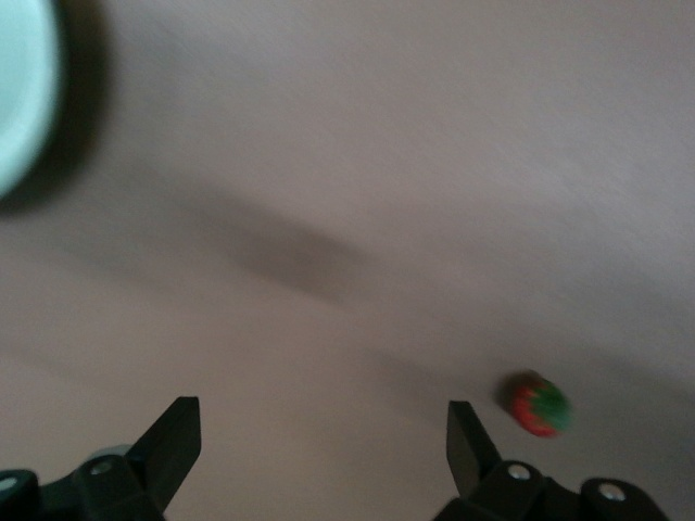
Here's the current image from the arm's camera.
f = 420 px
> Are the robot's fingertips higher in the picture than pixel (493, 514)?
yes
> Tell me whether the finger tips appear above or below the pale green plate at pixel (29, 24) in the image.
below
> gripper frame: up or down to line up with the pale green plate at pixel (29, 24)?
up
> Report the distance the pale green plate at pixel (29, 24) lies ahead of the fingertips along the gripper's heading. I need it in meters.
0.044 meters
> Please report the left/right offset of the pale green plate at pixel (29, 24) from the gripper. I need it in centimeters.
13.8 centimeters to the left
